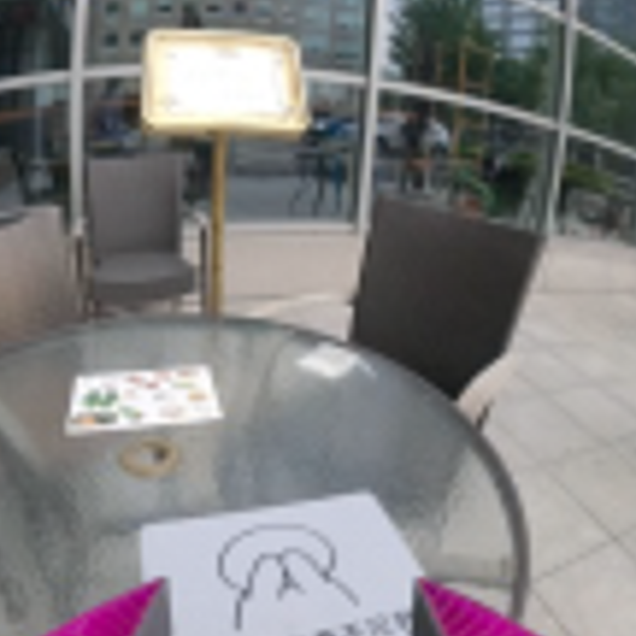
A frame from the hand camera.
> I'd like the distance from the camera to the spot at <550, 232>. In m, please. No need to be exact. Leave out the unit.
3.9
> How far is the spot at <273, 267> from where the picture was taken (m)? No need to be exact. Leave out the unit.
3.2
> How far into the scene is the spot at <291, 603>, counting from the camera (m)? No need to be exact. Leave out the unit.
0.4
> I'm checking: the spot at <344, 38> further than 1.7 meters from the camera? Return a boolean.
true
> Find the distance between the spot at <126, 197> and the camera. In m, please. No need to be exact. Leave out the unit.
2.5
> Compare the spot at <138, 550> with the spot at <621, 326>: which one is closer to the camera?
spot at <138, 550>
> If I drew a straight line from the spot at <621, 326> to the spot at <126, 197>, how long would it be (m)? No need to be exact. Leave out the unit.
3.6
